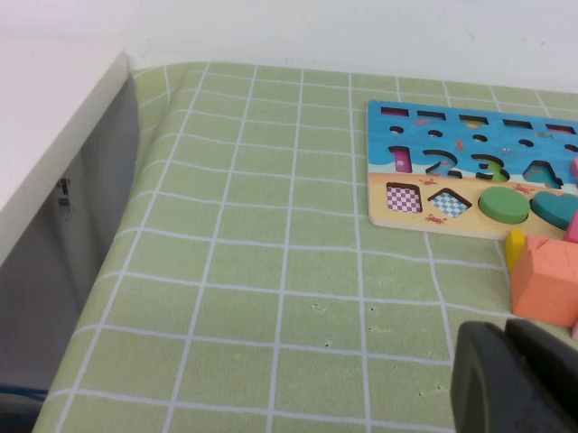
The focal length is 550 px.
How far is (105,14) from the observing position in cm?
60.6

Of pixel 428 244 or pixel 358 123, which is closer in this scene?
pixel 428 244

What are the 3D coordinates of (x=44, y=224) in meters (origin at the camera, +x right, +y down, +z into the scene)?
(-0.319, 0.003, 0.719)

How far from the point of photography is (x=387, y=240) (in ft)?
1.262

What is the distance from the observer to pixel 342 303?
337mm

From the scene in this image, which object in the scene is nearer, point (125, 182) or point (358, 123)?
point (358, 123)

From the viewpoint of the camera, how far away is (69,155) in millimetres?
475

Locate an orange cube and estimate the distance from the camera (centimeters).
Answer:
(546, 280), 31.5 centimeters

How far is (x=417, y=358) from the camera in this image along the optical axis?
0.308 m

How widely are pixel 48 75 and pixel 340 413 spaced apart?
440 mm

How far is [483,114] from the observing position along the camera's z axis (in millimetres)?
541

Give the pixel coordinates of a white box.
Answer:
(54, 153)

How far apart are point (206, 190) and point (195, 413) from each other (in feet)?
0.629

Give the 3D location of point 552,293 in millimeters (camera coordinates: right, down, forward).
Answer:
(150, 41, 319)

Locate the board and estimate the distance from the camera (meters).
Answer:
(388,215), 0.402 meters

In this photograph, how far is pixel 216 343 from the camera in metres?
0.308

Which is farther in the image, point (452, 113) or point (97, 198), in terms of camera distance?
point (97, 198)

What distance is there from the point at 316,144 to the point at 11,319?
0.531m

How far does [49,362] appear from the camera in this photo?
2.764ft

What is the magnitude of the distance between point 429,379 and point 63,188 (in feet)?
1.835
